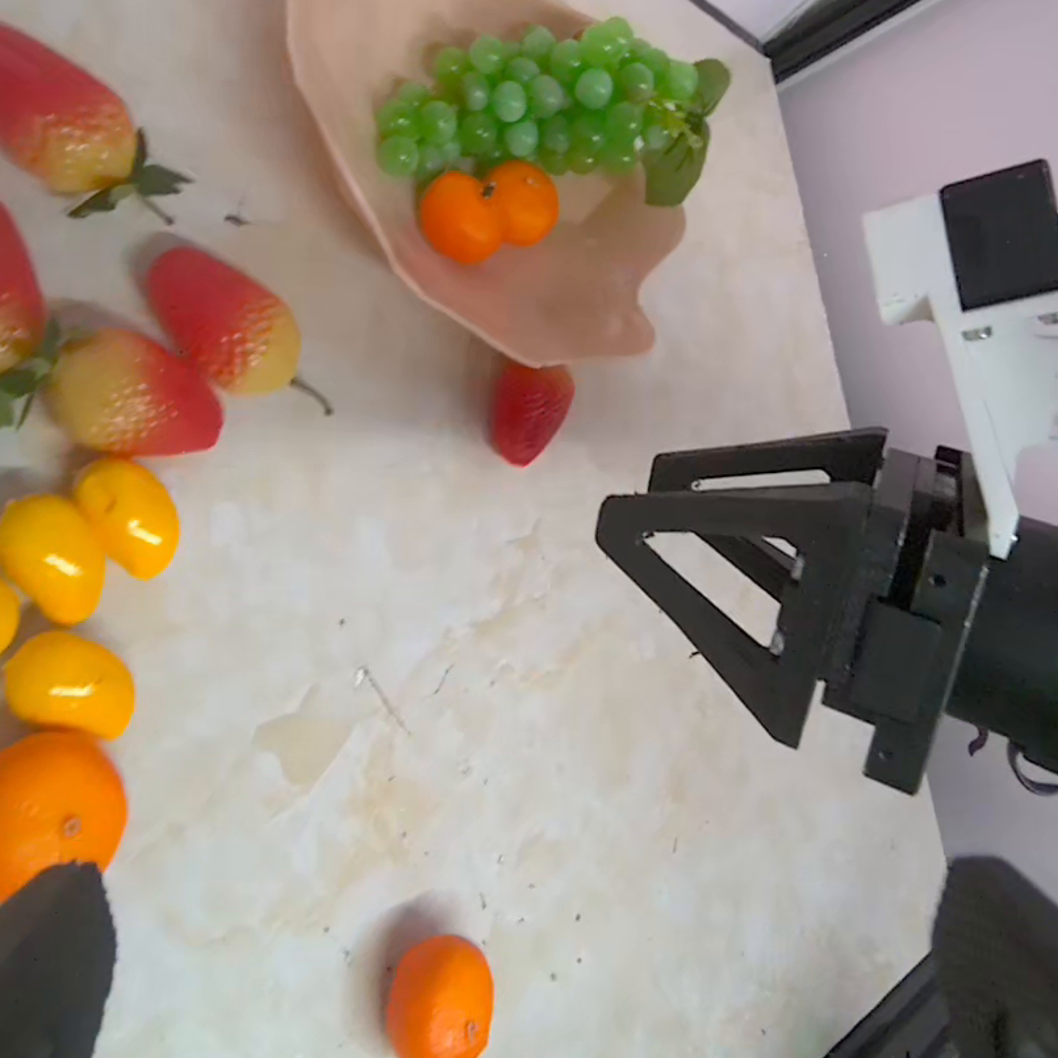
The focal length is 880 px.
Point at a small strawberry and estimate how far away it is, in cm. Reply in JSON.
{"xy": [129, 400], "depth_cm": 27.8}
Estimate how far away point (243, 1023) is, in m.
0.284
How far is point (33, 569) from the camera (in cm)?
25.7
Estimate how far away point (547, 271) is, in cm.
46.8
